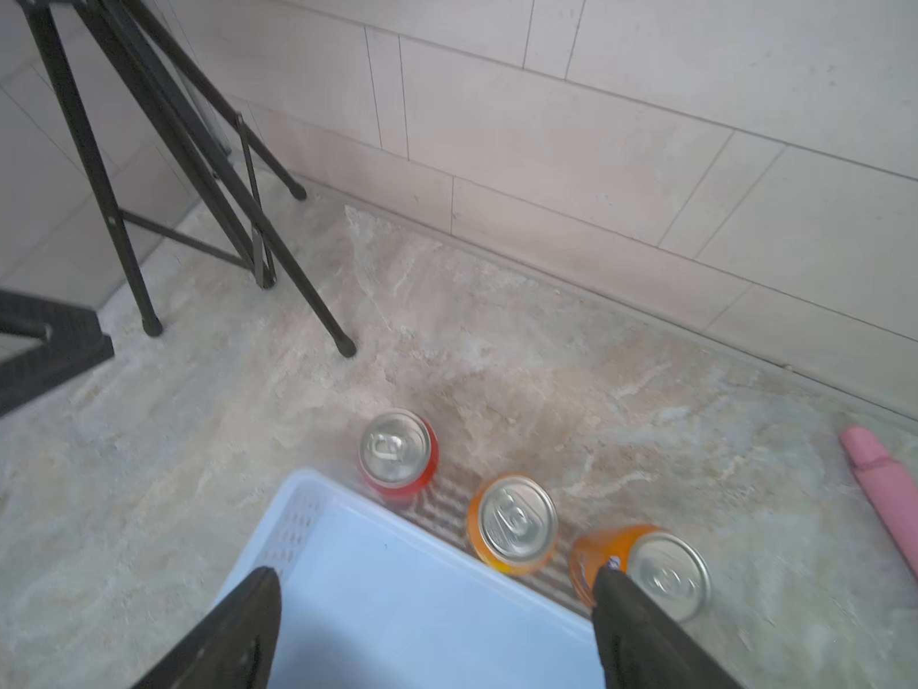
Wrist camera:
gripper line to the light-blue basket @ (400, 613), vertical (wrist cam): 0.250 m down
side offset from the gripper to the light-blue basket: 0.032 m to the left
the red can @ (396, 457) sideways distance from gripper: 0.031 m to the left
side offset from the gripper to the orange can @ (511, 510): 0.052 m to the right
the red can @ (396, 457) along-axis offset from the jaw tips: 0.168 m
